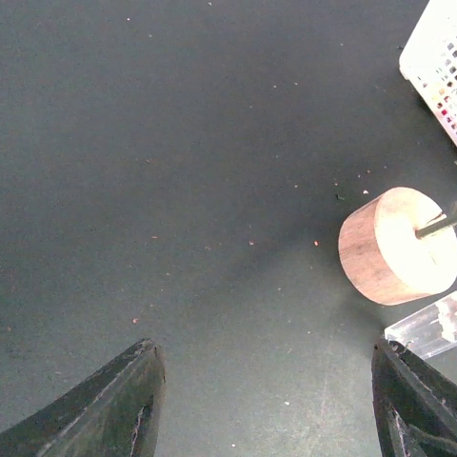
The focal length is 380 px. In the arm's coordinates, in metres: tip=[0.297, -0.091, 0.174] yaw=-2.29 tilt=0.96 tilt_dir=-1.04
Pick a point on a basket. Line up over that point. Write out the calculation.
Basket: at (444, 61)
Going straight down, the gripper lands at: (162, 387)
Error right in the picture ≈ 0.258 m
Error up in the picture ≈ 0.346 m
Picture right, in the arm's axes = (cos(yaw), sin(yaw)) = (cos(-2.29), sin(-2.29)) = (-0.659, -0.752)
Picture up, in the arm's axes = (-sin(yaw), cos(yaw)) = (0.752, -0.659)
Move = error right × picture right + error up × picture up = 0.258 × (-0.659, -0.752) + 0.346 × (0.752, -0.659) = (0.090, -0.422) m
New position = tip + move = (0.297, -0.091) + (0.090, -0.422) = (0.387, -0.513) m
Length of the move = √(0.090² + (-0.422)²) = 0.431 m
Lined up already (within 0.02 m)? 0.431 ≥ 0.02, so no
